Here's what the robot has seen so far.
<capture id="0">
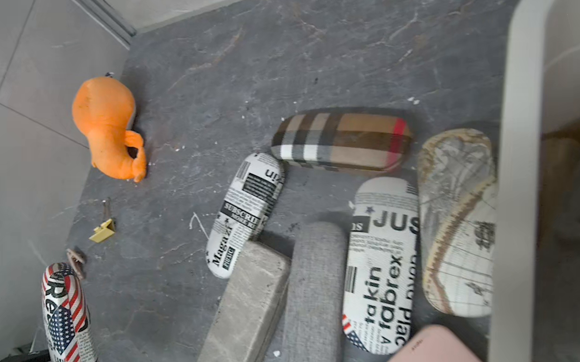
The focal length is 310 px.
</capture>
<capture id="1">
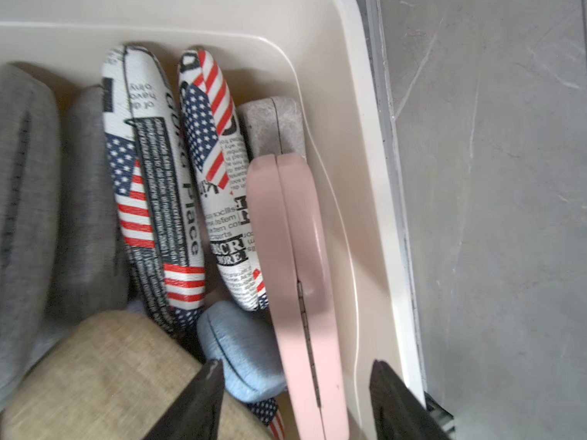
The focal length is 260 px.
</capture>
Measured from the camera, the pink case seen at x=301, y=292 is 12 centimetres away.
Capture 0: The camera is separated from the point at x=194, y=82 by 57 centimetres.
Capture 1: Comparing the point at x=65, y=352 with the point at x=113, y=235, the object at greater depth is the point at x=113, y=235.
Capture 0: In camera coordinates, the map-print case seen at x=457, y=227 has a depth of 28 centimetres.
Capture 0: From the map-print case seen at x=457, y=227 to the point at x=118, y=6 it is 81 centimetres.
